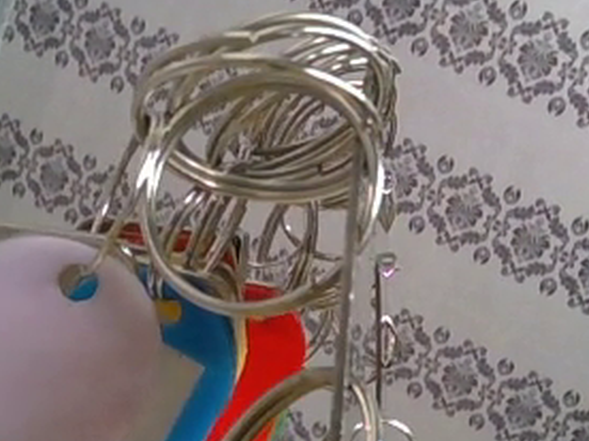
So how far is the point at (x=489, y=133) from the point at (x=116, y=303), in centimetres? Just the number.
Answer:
60.3
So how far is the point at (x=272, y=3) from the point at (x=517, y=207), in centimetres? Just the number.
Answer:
26.8
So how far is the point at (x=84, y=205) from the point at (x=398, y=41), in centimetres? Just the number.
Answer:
32.8
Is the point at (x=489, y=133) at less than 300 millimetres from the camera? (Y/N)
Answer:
N
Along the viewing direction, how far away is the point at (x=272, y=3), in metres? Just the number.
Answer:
0.721
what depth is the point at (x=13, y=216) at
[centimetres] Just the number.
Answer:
81.7
